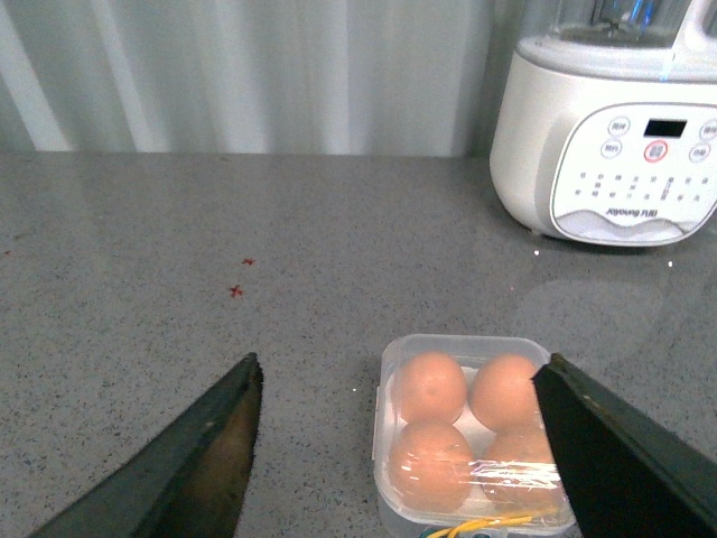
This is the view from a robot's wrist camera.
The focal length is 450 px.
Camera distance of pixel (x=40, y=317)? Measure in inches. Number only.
14.5
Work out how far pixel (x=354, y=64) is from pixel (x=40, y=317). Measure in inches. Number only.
18.7
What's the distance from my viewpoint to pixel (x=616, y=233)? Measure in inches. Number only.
16.7
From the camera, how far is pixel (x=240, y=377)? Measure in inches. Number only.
3.5
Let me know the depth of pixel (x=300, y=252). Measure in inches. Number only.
17.8
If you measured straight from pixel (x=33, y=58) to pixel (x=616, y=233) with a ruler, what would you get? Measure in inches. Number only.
29.8
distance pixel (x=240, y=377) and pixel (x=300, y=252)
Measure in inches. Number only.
14.4
